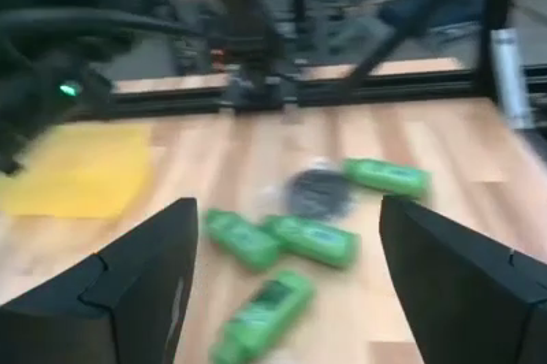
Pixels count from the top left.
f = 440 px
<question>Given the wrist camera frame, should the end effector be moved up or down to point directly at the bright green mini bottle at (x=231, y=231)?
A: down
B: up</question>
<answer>A</answer>
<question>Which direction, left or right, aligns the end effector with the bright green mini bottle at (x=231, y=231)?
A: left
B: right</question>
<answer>A</answer>
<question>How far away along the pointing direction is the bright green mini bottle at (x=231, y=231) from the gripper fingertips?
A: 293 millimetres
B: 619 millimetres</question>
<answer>A</answer>
